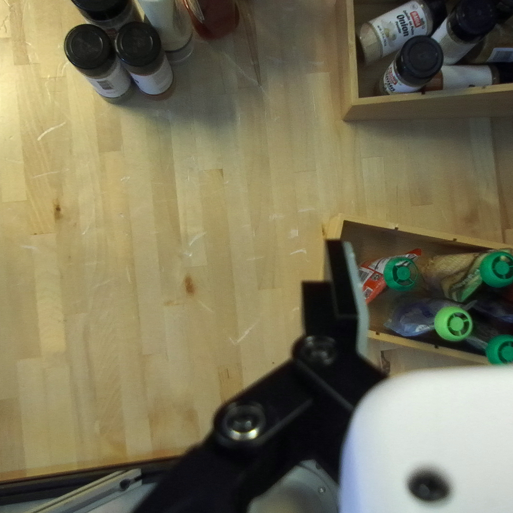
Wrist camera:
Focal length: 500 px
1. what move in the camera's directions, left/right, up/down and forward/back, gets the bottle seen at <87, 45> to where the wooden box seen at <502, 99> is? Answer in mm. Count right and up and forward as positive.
(431, -28, 77)
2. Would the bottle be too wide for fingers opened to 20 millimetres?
Yep.
